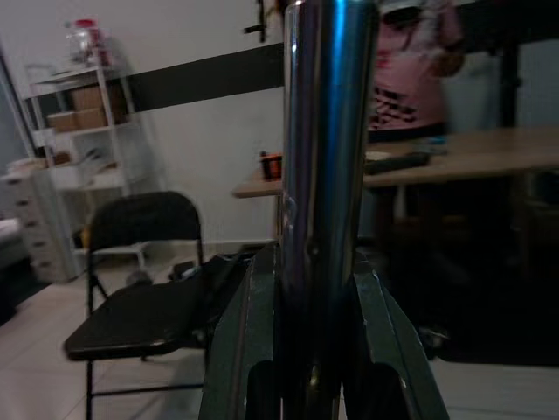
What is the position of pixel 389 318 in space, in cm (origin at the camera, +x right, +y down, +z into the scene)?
(2.4, 2.3, 7.2)

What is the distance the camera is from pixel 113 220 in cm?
112.9

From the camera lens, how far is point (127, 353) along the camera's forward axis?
912mm

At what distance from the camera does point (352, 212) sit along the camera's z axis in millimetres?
69

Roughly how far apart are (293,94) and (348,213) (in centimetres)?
2.5

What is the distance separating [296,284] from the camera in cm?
7.4

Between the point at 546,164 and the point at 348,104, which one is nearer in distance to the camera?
the point at 348,104

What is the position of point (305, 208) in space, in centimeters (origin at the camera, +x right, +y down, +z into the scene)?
(0.5, 0.0, 6.8)

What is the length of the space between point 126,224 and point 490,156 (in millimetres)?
1123

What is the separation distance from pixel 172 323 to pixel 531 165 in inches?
40.56

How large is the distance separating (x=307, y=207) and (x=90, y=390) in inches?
49.32

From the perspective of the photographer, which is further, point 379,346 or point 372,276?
point 372,276

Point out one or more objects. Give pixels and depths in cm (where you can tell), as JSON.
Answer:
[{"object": "worktop", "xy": [437, 161], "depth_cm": 99.6}, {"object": "folding chair", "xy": [144, 315]}]

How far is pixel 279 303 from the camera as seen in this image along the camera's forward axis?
77 millimetres

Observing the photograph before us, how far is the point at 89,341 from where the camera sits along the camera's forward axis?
94.6 cm

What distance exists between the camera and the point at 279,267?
8.1 cm

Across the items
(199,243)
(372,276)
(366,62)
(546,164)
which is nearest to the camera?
(366,62)

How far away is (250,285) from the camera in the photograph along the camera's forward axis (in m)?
0.080
